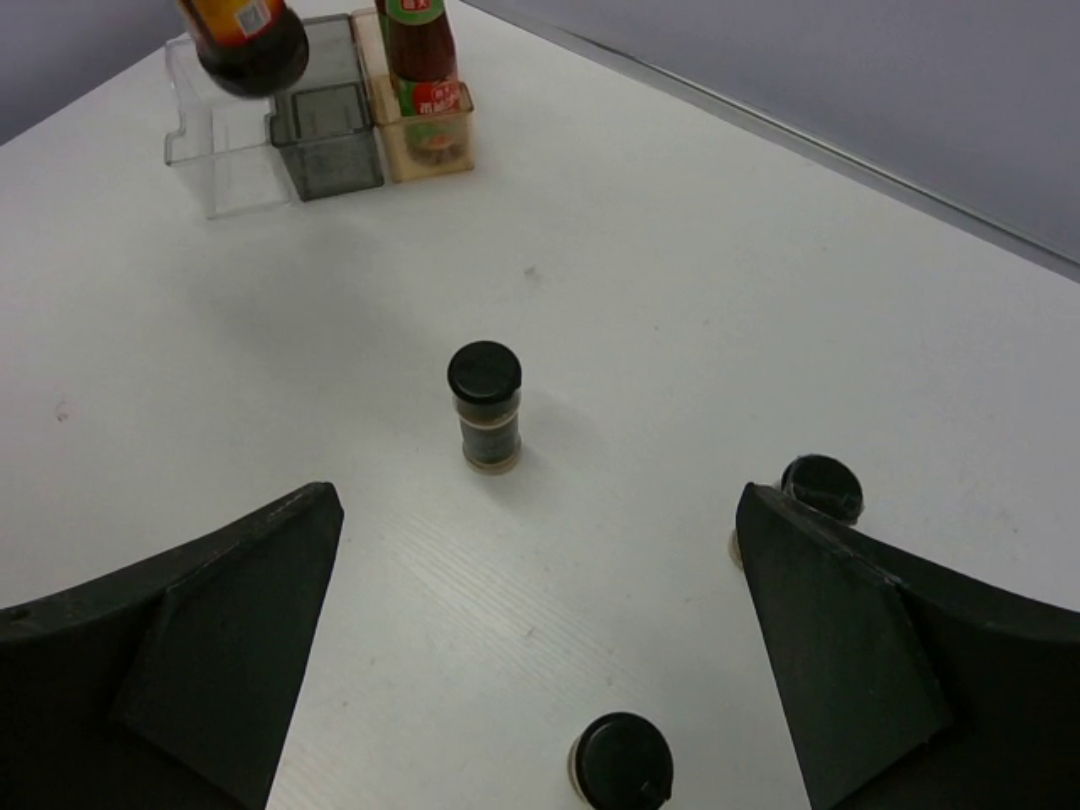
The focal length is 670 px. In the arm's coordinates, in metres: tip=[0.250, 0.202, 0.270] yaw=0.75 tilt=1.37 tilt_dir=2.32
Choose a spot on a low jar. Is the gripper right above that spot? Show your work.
Low jar: pixel (620, 760)
Spot straight below the gripper: (534, 669)
Gap right in the picture: about 0.036 m
Gap up in the picture: about -0.049 m
Picture right, in the arm's axes = (cos(yaw), sin(yaw)) = (cos(0.75), sin(0.75)) = (0.732, 0.682)
Picture up, in the arm's axes = (-sin(yaw), cos(yaw)) = (-0.682, 0.732)
Move = gap right * picture right + gap up * picture up = 0.036 * (0.732, 0.682) + (-0.049) * (-0.682, 0.732) = (0.060, -0.011) m
Goal = tip + move = (0.250, 0.202) + (0.060, -0.011) = (0.310, 0.191) m
Length of the move = sqrt(0.060^2 + (-0.011)^2) = 0.061 m
Lined up (within 0.02 m)? 0.061 >= 0.02, so no
